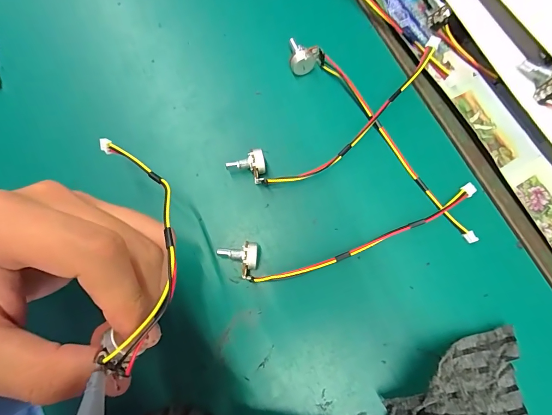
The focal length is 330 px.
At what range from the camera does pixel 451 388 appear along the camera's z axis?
18.9 cm

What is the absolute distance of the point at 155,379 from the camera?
0.661 ft

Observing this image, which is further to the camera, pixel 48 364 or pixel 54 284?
pixel 54 284

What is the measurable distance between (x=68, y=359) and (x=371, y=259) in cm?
16.3

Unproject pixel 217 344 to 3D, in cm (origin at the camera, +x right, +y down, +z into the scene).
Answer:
(-3.5, 8.3, 20.2)

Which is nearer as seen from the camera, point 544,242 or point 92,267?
point 92,267

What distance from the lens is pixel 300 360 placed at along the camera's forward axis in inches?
7.82

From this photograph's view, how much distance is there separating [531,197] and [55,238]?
9.89 inches

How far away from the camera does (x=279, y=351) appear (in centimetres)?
20.0

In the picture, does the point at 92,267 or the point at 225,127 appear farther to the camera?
the point at 225,127

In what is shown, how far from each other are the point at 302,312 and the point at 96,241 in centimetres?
13.0

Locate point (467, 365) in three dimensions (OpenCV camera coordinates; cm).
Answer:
(10.8, 8.9, 18.8)

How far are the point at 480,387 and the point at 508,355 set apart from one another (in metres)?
0.024

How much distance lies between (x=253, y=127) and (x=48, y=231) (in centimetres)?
14.7

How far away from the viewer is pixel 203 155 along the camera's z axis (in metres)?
0.226

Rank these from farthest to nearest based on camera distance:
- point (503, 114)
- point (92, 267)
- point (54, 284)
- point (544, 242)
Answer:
1. point (503, 114)
2. point (544, 242)
3. point (54, 284)
4. point (92, 267)

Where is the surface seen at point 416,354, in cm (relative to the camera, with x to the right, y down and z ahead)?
(8.4, 8.7, 19.8)

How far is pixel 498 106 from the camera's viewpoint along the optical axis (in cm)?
22.5

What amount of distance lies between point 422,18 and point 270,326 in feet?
0.759

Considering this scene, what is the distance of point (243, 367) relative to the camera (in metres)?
0.198

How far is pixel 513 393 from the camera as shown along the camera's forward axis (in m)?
0.189

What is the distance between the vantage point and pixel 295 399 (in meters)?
0.194

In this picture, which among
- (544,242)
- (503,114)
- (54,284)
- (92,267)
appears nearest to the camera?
(92,267)
